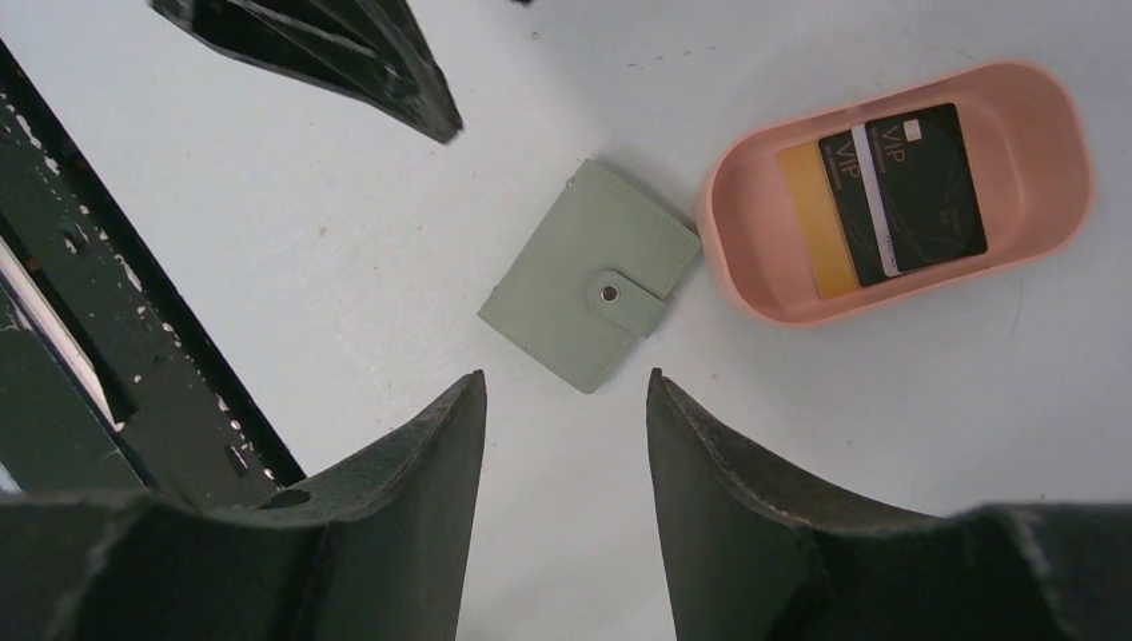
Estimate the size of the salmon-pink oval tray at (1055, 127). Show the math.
Physical size ~ 19.4 cm
Edges: (707, 250), (1084, 142)
Size in pixels = sqrt((1084 - 707)**2 + (250 - 142)**2) = 392 px
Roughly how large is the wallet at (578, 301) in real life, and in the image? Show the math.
Physical size ~ 10.6 cm
Edges: (538, 361), (651, 196)
Size in pixels = sqrt((651 - 538)**2 + (361 - 196)**2) = 200 px
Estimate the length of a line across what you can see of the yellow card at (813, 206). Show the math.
Physical size ~ 8.6 cm
Edges: (795, 145), (839, 295)
Size in pixels = sqrt((839 - 795)**2 + (295 - 145)**2) = 156 px
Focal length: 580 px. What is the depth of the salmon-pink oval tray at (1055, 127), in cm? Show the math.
Depth = focal length * physical size / size in pixels = 580 * 19.4 / 392 = 28.7 cm
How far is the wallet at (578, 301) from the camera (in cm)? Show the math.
Depth = focal length * physical size / size in pixels = 580 * 10.6 / 200 = 30.7 cm
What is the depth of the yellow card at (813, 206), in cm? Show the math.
Depth = focal length * physical size / size in pixels = 580 * 8.6 / 156 = 32.0 cm
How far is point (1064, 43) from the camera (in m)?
0.32
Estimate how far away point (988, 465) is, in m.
0.32
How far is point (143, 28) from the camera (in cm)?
32.1
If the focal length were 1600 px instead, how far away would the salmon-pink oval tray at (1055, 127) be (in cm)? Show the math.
Depth = focal length * physical size / size in pixels = 1600 * 19.4 / 392 = 79.2 cm
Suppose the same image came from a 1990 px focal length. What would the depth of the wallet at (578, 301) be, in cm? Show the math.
Depth = focal length * physical size / size in pixels = 1990 * 10.6 / 200 = 105.5 cm
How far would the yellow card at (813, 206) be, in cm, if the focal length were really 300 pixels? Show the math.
Depth = focal length * physical size / size in pixels = 300 * 8.6 / 156 = 16.5 cm
